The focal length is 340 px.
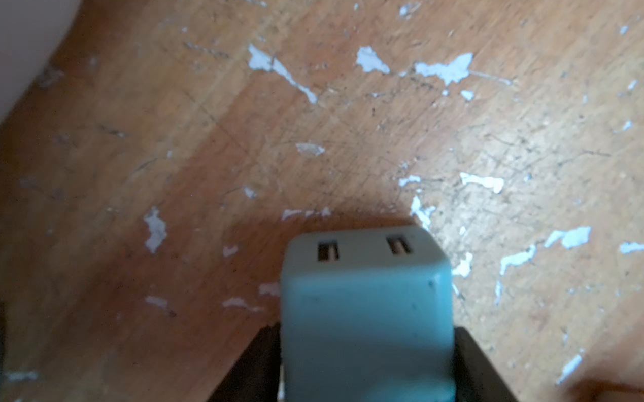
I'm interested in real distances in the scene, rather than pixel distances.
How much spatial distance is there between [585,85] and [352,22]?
0.233 ft

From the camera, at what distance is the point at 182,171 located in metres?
0.10

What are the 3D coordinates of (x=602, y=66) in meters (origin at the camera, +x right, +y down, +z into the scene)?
(0.083, -0.037, 0.088)

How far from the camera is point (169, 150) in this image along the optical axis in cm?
9.3

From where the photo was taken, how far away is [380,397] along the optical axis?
80 mm

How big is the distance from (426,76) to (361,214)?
0.135 ft

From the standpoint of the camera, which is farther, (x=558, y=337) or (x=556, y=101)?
(x=558, y=337)

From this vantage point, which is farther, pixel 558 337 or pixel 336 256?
pixel 558 337

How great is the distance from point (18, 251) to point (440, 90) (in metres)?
0.12

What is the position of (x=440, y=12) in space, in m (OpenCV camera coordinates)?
(0.032, -0.047, 0.083)

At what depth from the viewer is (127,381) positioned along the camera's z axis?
11.3cm

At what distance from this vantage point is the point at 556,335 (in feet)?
0.37

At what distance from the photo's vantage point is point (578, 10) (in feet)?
0.27

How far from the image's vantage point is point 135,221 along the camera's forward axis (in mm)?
99

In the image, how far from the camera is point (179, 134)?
0.302ft

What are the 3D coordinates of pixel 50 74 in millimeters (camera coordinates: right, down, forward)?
(-66, -30, 88)

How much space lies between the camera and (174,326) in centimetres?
10.8

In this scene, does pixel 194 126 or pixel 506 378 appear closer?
pixel 194 126

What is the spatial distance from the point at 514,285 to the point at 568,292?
0.02m

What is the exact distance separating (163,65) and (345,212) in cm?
6.0

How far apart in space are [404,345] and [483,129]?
5.8 centimetres
